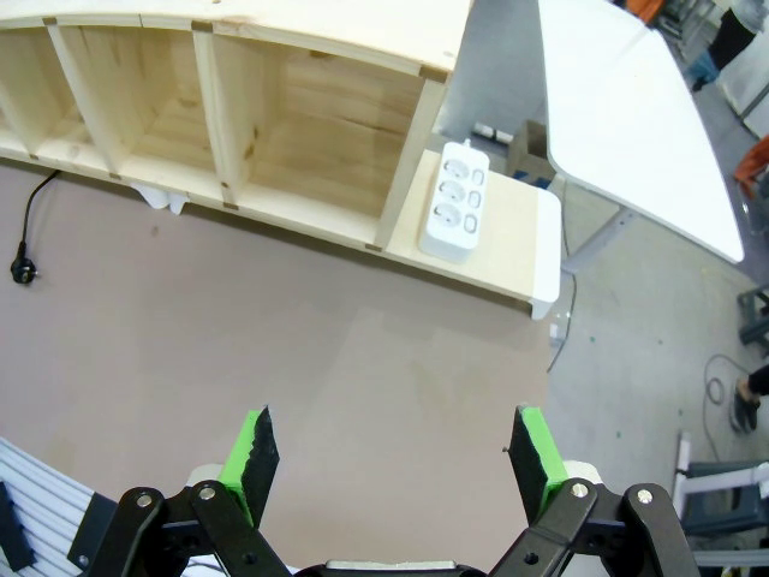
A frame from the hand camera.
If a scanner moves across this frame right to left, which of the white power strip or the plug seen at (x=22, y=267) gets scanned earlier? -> The white power strip.
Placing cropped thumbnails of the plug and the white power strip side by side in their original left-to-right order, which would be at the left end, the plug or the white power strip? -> The plug.
